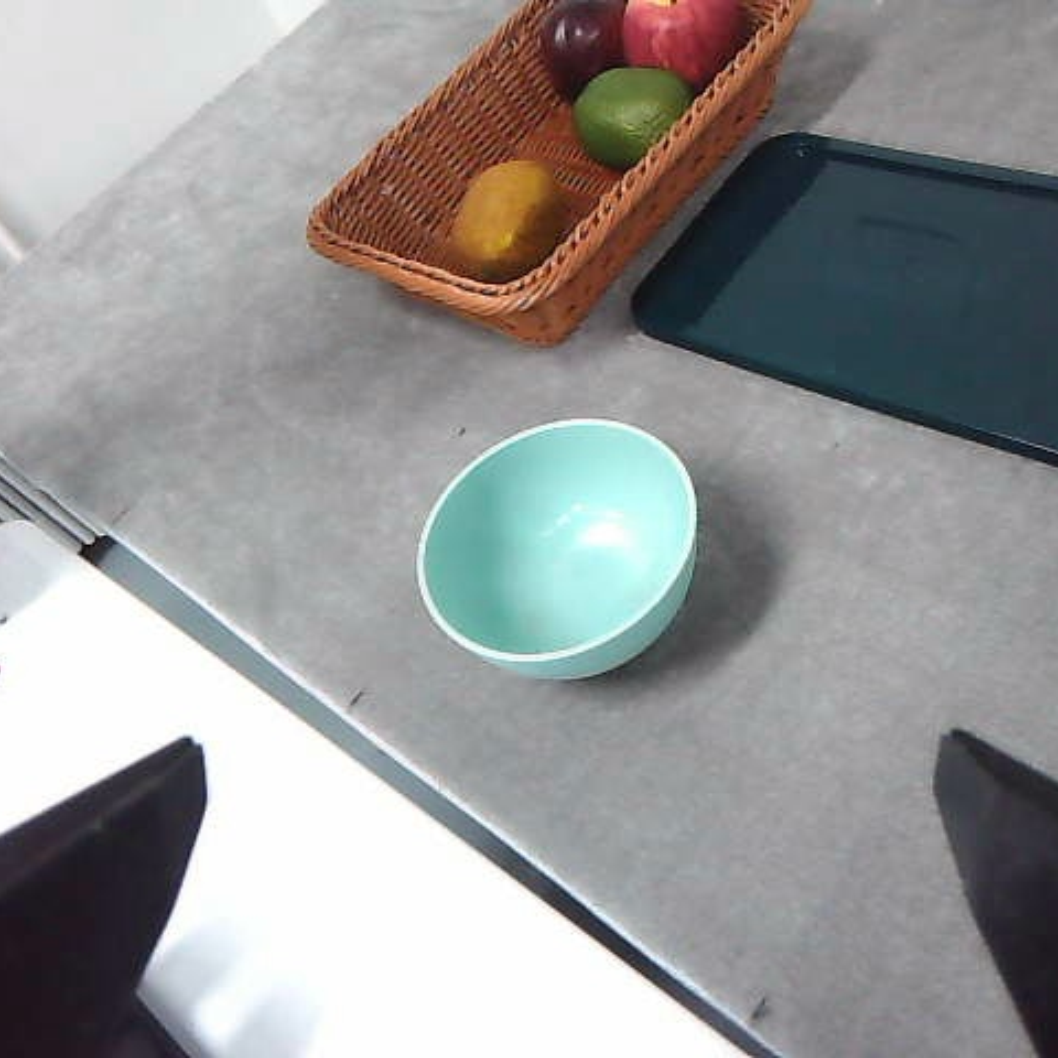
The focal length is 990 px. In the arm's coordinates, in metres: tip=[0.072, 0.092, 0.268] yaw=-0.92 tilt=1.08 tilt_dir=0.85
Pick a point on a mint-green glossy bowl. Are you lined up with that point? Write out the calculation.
Mint-green glossy bowl: at (560, 547)
Where the gripper would land if lowered vertically: below the image
Error right in the image ~ -0.093 m
Error up in the image ~ 0.229 m
Image right, in the arm's axes = (cos(yaw), sin(yaw)) = (cos(-0.92), sin(-0.92)) = (0.606, -0.796)
Image up, in the arm's axes = (-sin(yaw), cos(yaw)) = (0.796, 0.606)
Move = error right * image right + error up * image up = -0.093 * (0.606, -0.796) + 0.229 * (0.796, 0.606) = (0.126, 0.213) m
Goal = tip + move = (0.072, 0.092) + (0.126, 0.213) = (0.198, 0.305) m
Length of the move = sqrt(0.126**2 + 0.213**2) = 0.247 m
Lined up (within 0.02 m)? 0.247 >= 0.02, so no
